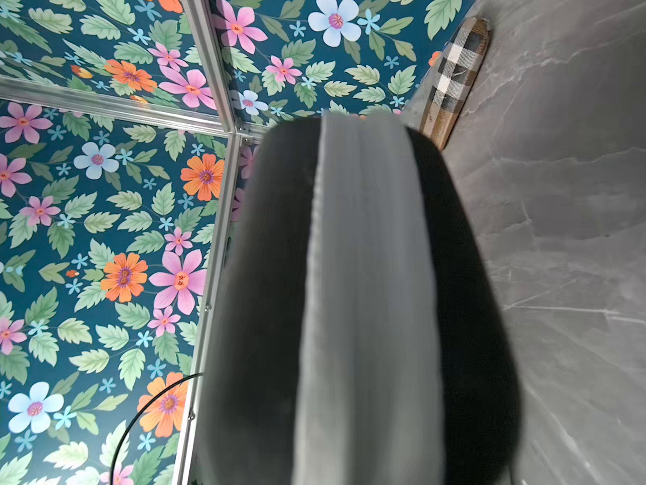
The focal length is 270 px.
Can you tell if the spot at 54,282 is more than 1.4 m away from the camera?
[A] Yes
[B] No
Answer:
B
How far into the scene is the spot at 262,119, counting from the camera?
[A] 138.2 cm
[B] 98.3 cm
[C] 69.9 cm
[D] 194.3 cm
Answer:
C
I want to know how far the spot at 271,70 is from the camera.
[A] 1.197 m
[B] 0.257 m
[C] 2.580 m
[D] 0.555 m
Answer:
D
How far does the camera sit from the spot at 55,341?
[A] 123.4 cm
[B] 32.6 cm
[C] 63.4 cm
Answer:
C
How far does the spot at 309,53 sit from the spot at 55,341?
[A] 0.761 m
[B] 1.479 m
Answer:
A
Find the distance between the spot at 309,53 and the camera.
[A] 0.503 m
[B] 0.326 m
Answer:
A
